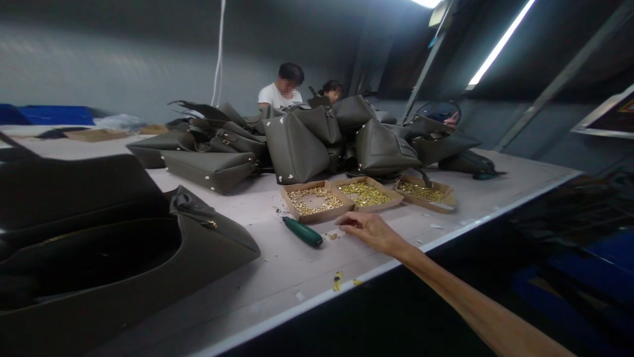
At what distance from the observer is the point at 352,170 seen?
0.629 metres

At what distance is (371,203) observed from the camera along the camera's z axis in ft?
1.431

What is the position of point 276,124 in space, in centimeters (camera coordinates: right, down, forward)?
(-10.1, -22.1, 47.8)

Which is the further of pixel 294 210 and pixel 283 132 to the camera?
pixel 283 132

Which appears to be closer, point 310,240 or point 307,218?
point 310,240

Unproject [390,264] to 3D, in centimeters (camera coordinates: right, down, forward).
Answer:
(14.3, 20.2, 27.9)

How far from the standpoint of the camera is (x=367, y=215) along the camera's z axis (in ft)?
0.926

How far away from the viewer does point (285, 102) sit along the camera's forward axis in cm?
152.1

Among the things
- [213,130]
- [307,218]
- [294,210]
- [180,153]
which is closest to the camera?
[307,218]

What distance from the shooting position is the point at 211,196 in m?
0.433

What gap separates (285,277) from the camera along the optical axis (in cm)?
24.9

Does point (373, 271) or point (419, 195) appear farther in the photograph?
point (419, 195)

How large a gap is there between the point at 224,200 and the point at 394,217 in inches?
17.86

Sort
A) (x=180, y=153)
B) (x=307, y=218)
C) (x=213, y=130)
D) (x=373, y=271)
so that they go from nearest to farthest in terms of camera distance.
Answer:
(x=373, y=271) → (x=307, y=218) → (x=180, y=153) → (x=213, y=130)

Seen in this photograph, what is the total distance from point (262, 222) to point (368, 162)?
1.301ft

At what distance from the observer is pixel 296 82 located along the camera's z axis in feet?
4.493

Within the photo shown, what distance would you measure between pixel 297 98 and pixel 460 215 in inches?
67.78

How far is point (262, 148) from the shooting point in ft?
1.897

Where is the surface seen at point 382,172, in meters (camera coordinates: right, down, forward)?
(0.237, -0.025, 0.513)

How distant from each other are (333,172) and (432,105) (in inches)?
65.79

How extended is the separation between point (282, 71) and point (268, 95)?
25.7 cm

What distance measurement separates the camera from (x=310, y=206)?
419 millimetres

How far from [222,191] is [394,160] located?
52.5cm
